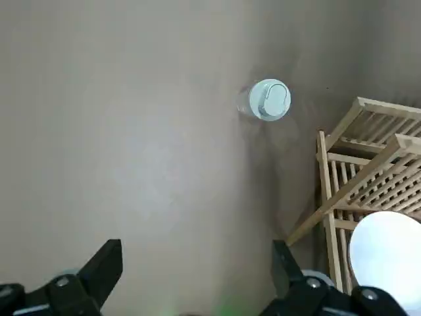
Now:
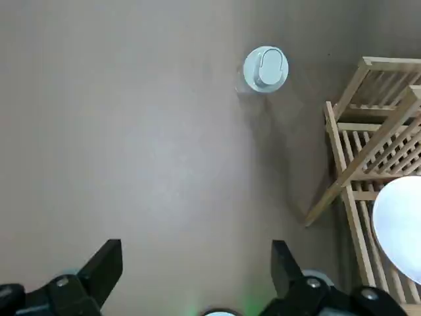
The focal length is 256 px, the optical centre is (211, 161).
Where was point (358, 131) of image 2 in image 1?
[346, 163]
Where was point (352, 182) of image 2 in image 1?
[334, 210]
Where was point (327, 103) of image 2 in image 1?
[321, 132]
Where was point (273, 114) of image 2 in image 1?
[269, 136]
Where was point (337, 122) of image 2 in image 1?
[328, 152]
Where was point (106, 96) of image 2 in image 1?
[112, 97]
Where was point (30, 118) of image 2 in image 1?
[34, 107]
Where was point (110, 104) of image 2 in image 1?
[116, 105]
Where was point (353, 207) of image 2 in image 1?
[333, 234]
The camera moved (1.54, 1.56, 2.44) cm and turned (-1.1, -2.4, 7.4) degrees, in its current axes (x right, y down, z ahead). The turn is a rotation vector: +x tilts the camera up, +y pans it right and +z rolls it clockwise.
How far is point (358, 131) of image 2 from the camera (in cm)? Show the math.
In image 1: (346, 163)
Lens distortion: small
With the camera's turn undone = (346, 163) rotated by (1.1, 2.4, -7.4) degrees = (359, 140)
Parallax in y = 140 - 131 = 9 px, too small to triangulate
Depth by eye ~ 54.7 cm
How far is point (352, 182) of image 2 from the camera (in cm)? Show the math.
In image 1: (334, 210)
Lens distortion: small
With the camera's turn undone = (334, 210) rotated by (1.1, 2.4, -7.4) degrees = (352, 189)
Parallax in y = 189 - 182 = 7 px, too small to triangulate
Depth by eye ~ 49.2 cm
